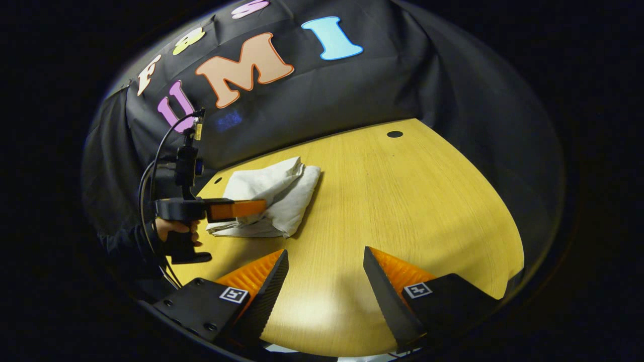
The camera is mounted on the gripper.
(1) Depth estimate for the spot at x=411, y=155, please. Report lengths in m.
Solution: 0.379 metres
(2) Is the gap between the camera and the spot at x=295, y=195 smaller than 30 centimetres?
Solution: No
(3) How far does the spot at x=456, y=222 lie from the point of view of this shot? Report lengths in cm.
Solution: 19.5 centimetres
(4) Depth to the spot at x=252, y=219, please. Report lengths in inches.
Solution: 13.1 inches
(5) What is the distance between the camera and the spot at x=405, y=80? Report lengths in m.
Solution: 0.432 metres
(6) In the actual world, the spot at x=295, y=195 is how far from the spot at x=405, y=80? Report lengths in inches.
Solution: 24.3 inches
